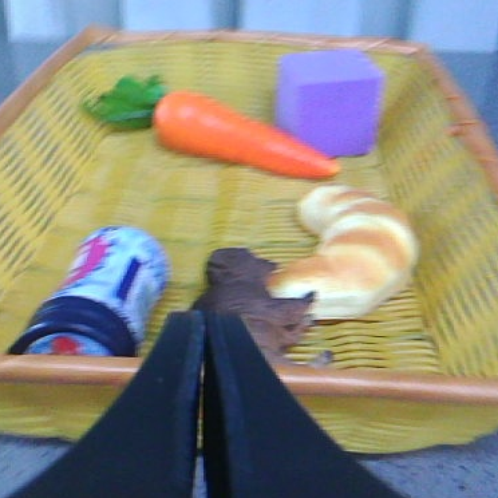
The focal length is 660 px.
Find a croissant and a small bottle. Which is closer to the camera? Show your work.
Croissant: pixel (363, 260), depth: about 32.3 cm
Small bottle: pixel (98, 311), depth: about 26.4 cm
Comparison: 26.4 < 32.3
Closer to the camera: small bottle
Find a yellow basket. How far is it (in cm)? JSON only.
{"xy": [494, 338], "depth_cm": 27.6}
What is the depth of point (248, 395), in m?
0.084
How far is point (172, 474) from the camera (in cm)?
6.6
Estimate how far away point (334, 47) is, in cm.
53.2
